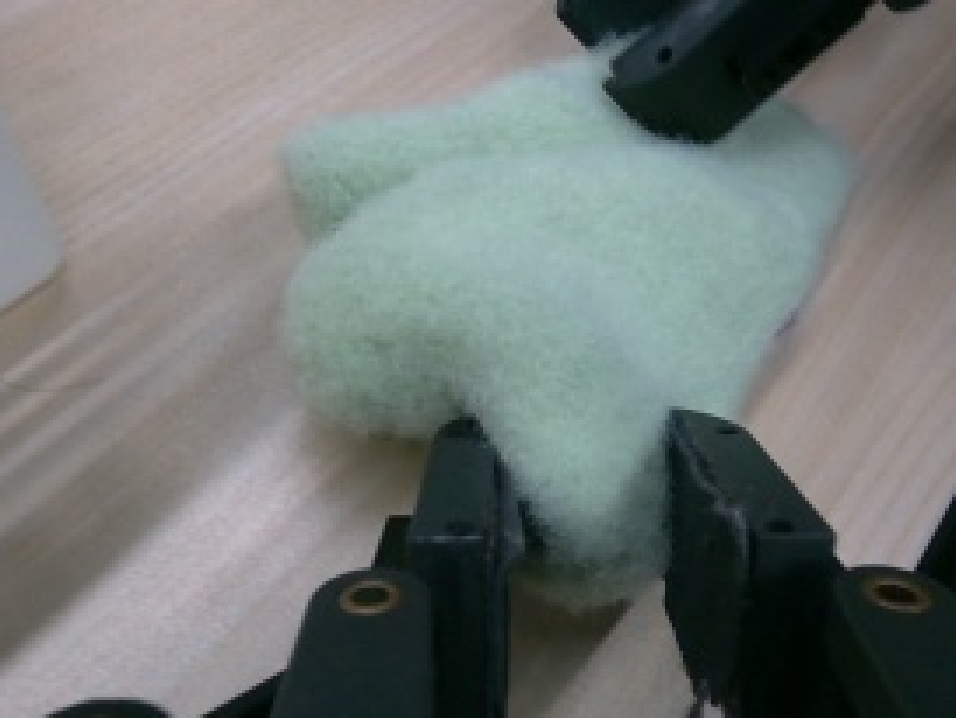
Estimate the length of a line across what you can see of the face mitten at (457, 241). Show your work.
Actual size ≈ 7.7 cm
Edge pixels: (286, 153), (743, 390)
Apparent size = √((743 − 286)² + (390 − 153)²) = 515 px
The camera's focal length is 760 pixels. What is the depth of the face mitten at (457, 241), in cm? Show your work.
Depth = focal length × actual size ÷ apparent size = 760 × 7.7 ÷ 515 = 11.4 cm
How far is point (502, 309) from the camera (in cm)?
9.1
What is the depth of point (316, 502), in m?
0.113
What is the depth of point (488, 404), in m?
0.086
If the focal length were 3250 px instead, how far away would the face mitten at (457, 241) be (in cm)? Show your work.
Depth = focal length × actual size ÷ apparent size = 3250 × 7.7 ÷ 515 = 48.6 cm
